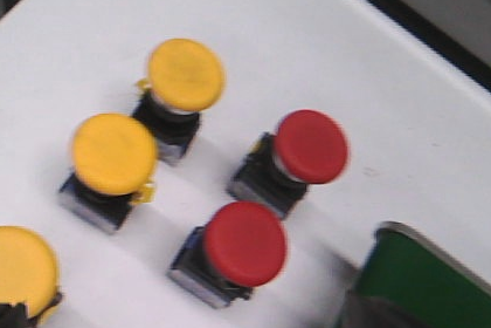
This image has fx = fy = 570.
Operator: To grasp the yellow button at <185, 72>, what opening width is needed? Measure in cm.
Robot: Edge to edge, the yellow button at <185, 72> spans 3.7 cm.
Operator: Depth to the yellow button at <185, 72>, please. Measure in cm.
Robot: The distance from the camera to the yellow button at <185, 72> is 27.0 cm.
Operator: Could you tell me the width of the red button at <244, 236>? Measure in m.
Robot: The estimated width of the red button at <244, 236> is 0.037 m.
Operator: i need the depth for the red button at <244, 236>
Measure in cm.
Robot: Looking through the camera, the red button at <244, 236> is about 25.1 cm away.
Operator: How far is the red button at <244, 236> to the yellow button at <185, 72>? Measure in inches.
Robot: The vector from the red button at <244, 236> to the yellow button at <185, 72> has a length of 3.3 in.
